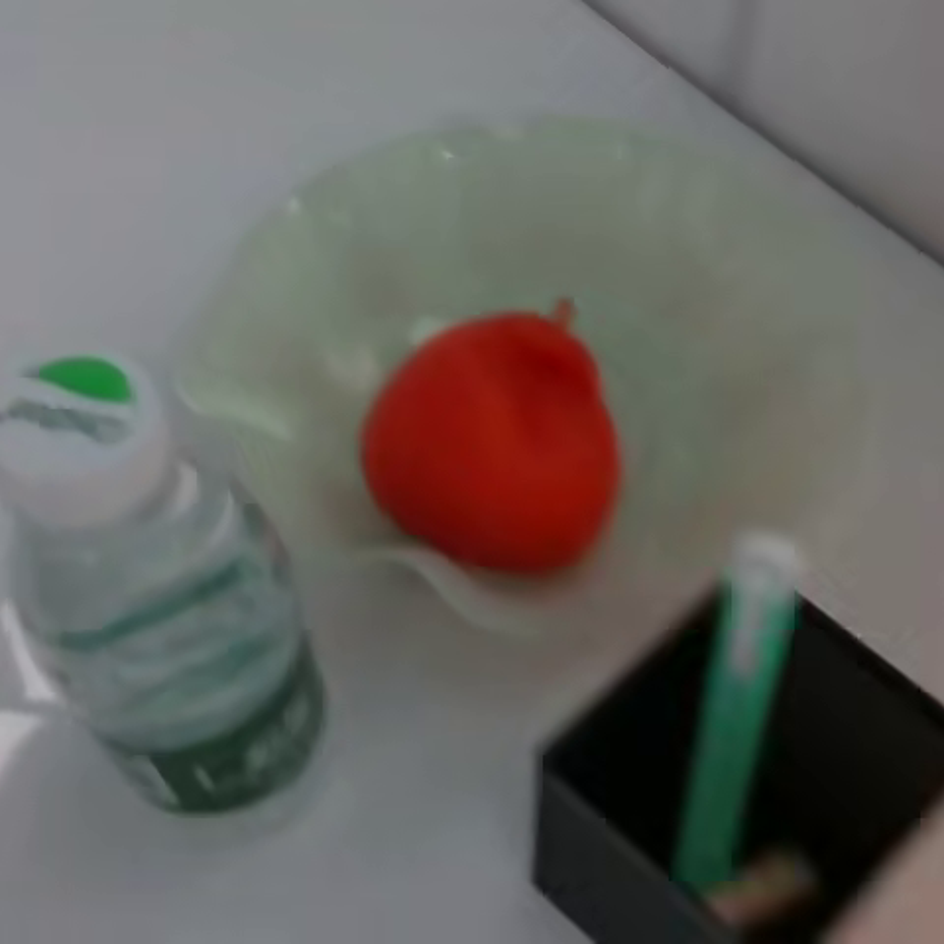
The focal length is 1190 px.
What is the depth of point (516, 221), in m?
0.452
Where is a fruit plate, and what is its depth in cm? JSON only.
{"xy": [720, 335], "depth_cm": 43.7}
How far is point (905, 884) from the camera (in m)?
0.351
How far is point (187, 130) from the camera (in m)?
0.523
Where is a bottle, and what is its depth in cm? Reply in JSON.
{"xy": [156, 604], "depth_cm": 25.1}
